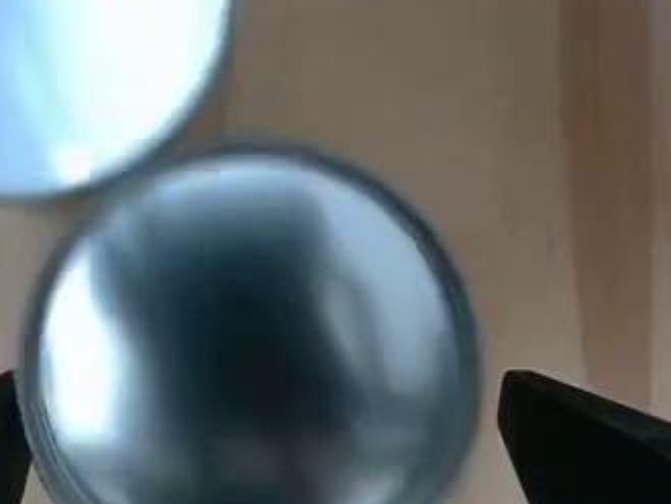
Looking at point (392, 96) and point (584, 470), the camera sits closer to point (584, 470).
From where the picture was taken, point (553, 7) is about 20.8 centimetres away.
When point (474, 256) and point (82, 88) are compared by camera distance, the farther is point (474, 256).
From the look of it, point (3, 288) is 17.7 centimetres from the camera.
The camera depth at point (282, 82) is 19.3 centimetres.
